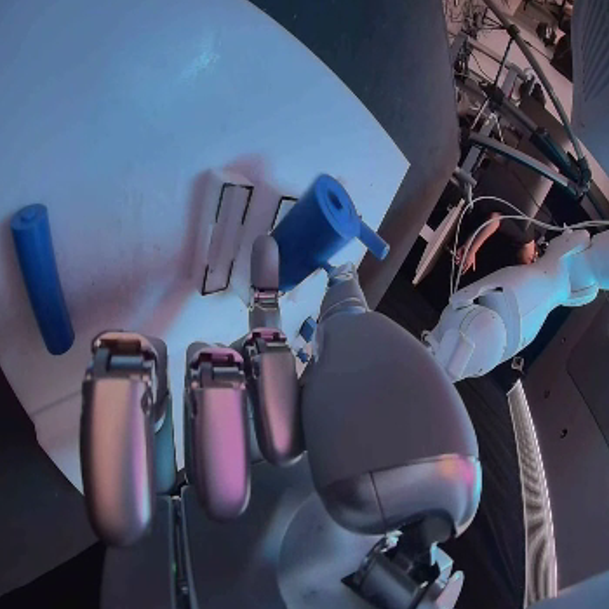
**Which sits in front relative to the camera, the surface at (173, 101) or the surface at (343, 65)?**
The surface at (173, 101).

**Could you figure out which of the surface at (298, 324) and the surface at (166, 113) is farther away?**
The surface at (298, 324).

**In this picture, how far from the camera is the surface at (148, 251)?**
9.8 cm.

**Which has the larger depth value, the surface at (89, 310) or the surface at (261, 143)?**
The surface at (261, 143).

**What's the straight distance from the surface at (173, 101) over to the surface at (298, 324)?**
23.7 cm.

